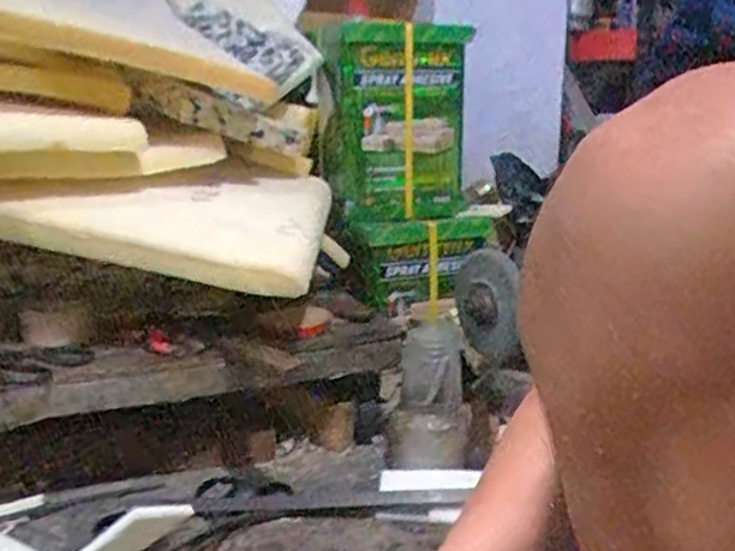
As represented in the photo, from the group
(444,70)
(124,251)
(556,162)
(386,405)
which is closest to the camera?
(124,251)

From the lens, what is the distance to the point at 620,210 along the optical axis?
0.720ft

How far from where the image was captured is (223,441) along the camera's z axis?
1.055 meters

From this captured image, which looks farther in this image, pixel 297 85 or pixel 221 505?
pixel 297 85

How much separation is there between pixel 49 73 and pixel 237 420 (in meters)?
0.511

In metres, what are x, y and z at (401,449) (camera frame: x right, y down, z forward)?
(0.046, 0.235, 1.018)

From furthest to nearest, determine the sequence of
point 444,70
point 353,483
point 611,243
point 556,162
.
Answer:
point 556,162 > point 444,70 > point 353,483 > point 611,243

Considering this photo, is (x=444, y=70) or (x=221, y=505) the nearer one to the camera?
(x=221, y=505)

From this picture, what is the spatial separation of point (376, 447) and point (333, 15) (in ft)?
3.166

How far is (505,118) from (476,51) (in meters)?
0.169

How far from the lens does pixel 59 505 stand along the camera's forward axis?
0.928 meters

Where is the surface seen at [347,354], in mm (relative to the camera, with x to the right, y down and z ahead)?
(-27, 110, 1046)

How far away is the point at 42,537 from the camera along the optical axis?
0.862m

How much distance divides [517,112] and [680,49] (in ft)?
1.338

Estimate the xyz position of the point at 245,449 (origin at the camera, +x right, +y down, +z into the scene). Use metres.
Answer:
(-0.174, 0.249, 1.075)

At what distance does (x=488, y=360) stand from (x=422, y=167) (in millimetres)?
374

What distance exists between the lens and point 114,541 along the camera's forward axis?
2.394ft

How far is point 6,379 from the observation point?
2.881 feet

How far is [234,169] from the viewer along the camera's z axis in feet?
3.762

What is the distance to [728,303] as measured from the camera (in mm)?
216

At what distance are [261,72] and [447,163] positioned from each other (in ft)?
1.269

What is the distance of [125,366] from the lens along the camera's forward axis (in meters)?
0.934

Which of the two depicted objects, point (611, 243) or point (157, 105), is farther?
point (157, 105)
